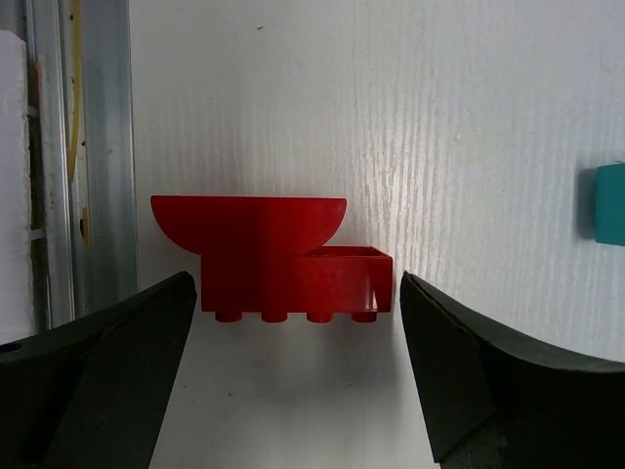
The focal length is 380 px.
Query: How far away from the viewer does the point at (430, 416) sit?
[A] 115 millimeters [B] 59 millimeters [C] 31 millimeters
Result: [A]
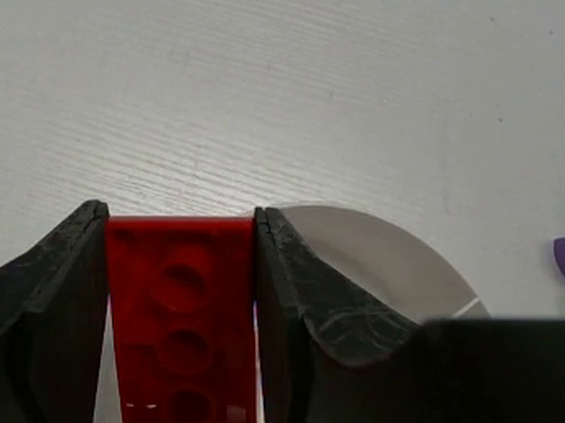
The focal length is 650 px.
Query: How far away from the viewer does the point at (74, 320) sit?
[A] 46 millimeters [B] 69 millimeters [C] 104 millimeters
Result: [C]
